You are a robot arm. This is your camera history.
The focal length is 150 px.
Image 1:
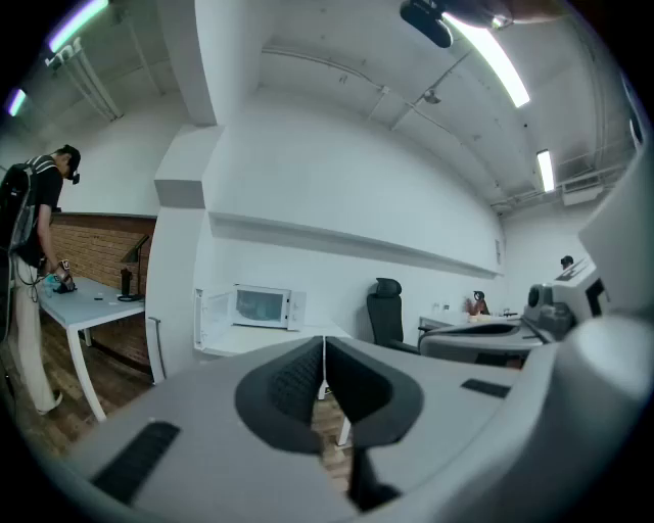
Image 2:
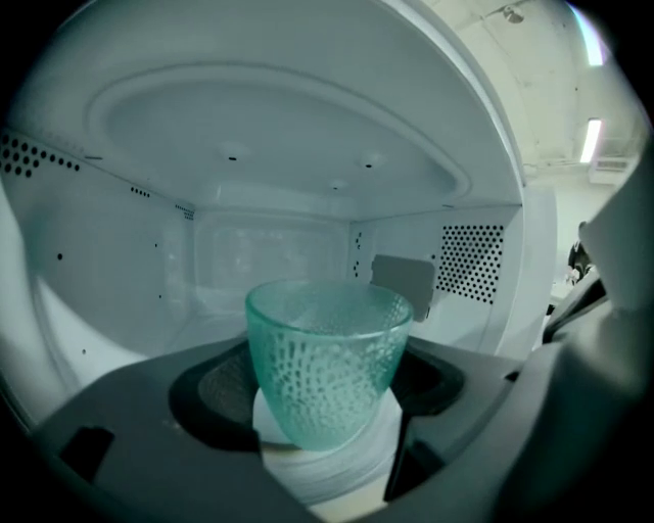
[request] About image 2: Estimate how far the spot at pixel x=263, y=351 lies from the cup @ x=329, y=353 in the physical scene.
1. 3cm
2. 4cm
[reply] 1
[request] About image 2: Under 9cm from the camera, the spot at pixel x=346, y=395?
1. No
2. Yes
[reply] 2
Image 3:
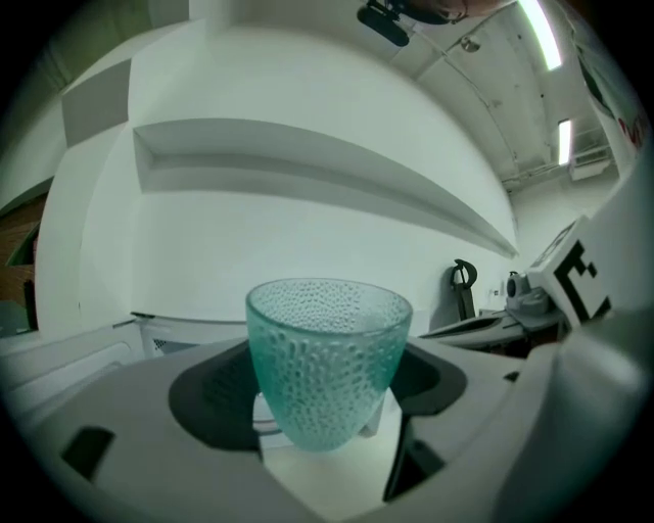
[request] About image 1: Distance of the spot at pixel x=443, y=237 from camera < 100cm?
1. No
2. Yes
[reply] 1
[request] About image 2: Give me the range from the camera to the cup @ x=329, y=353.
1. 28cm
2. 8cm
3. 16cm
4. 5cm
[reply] 4
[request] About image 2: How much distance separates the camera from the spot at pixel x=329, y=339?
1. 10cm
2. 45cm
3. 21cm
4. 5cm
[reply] 4
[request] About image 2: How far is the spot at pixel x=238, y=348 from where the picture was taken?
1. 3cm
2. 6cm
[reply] 2
